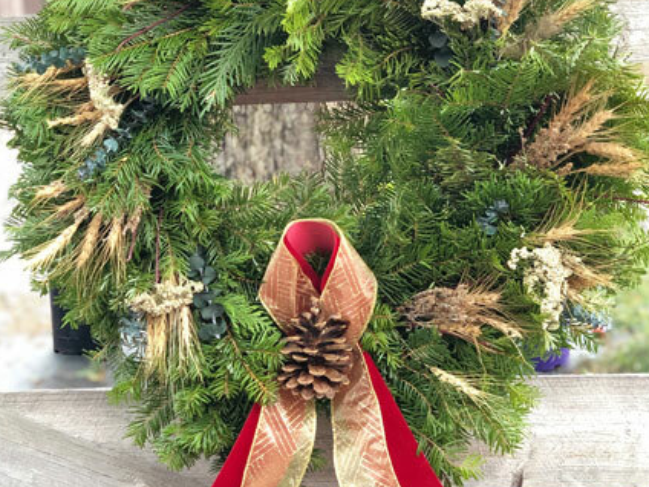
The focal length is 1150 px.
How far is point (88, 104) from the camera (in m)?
0.97
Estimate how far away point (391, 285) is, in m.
0.99
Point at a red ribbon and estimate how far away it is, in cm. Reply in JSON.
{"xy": [398, 441], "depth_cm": 97.4}
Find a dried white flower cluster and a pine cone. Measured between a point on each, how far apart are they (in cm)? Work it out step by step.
Dried white flower cluster: at (544, 279), depth ≈ 93.2 cm
Pine cone: at (316, 354), depth ≈ 95.7 cm
Offset across the image ≈ 19.6 cm
Depth offset = 95.7 - 93.2 = 2.5 cm
Distance = sqrt(offset across the image^2 + depth offset^2) = sqrt(19.6^2 + 2.5^2) = 19.8 cm
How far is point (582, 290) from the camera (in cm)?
95.7
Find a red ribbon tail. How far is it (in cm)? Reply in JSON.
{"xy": [421, 480], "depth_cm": 97.8}
